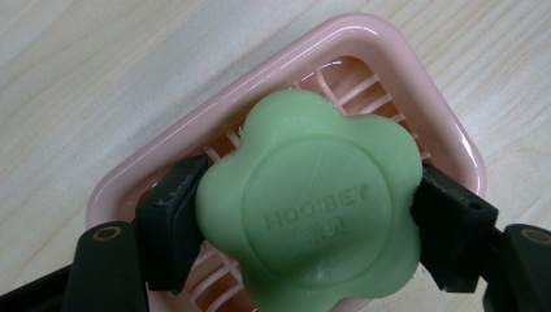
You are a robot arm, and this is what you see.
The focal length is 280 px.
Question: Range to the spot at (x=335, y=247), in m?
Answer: 0.069

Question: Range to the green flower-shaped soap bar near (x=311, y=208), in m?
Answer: 0.068

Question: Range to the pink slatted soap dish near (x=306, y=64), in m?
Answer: 0.094

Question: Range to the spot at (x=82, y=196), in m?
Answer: 0.118

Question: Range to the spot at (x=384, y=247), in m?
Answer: 0.070

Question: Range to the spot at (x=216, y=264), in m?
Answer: 0.115

